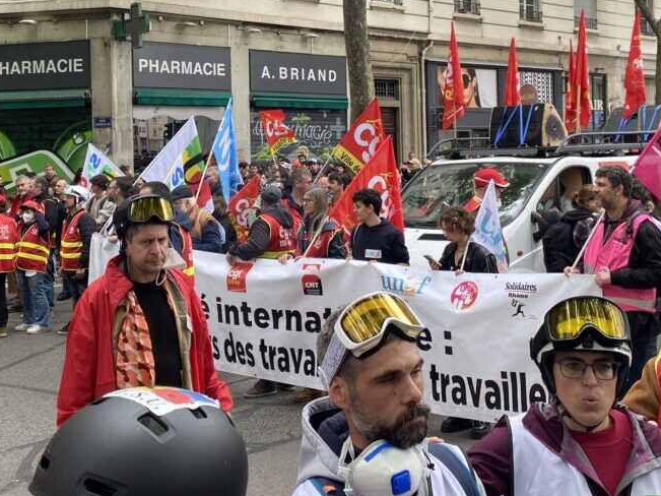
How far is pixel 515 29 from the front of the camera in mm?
29082

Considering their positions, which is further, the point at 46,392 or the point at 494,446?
the point at 46,392

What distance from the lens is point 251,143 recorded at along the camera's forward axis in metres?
22.8

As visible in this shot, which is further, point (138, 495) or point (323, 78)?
point (323, 78)

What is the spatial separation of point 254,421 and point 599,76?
27.5 metres

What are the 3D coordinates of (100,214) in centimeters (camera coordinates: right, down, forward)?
(-294, -43, 1227)

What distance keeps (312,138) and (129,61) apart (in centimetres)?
556

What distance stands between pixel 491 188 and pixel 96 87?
14.4m

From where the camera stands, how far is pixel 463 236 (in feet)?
24.3

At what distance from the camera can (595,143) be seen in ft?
37.3

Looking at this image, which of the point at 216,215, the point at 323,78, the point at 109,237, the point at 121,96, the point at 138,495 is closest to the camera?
the point at 138,495

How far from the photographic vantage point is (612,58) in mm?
32576

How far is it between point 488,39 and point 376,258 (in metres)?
21.6

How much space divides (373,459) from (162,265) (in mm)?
2154

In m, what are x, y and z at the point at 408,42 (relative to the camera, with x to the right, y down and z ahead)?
(2.17, -5.70, 26.24)

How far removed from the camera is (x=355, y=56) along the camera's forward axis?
16.7 metres

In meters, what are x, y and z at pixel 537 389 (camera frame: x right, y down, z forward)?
(1.38, 0.94, 6.40)

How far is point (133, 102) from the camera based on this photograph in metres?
20.8

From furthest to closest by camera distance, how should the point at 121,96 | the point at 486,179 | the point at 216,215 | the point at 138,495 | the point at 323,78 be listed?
the point at 323,78
the point at 121,96
the point at 216,215
the point at 486,179
the point at 138,495

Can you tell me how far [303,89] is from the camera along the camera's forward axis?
24.0m

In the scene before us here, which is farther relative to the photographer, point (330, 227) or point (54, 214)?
point (54, 214)

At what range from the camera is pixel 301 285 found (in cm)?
795

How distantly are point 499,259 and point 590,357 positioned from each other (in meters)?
5.77
